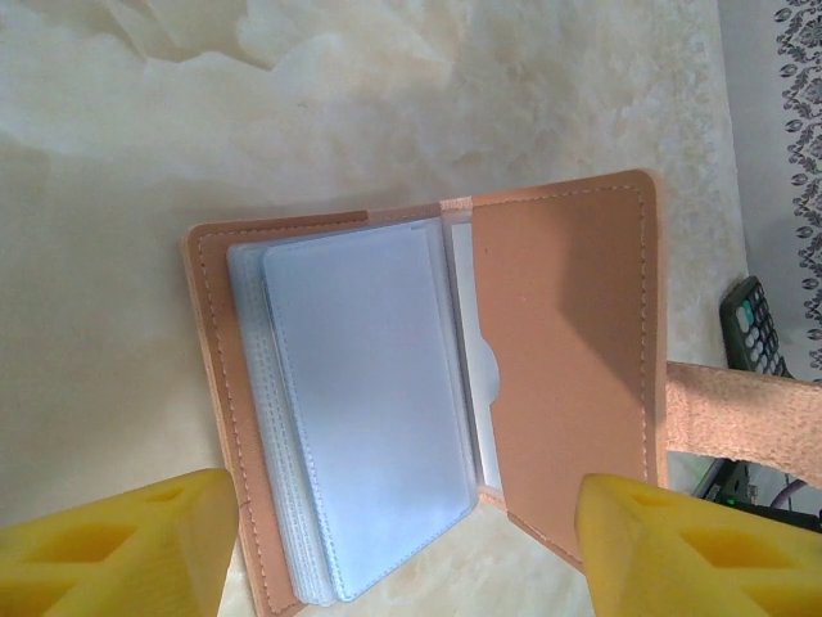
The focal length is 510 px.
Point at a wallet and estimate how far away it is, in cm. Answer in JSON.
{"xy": [347, 372], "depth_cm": 13.0}
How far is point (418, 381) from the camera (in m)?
0.147
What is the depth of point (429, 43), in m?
0.192
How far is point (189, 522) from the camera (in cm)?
7.5
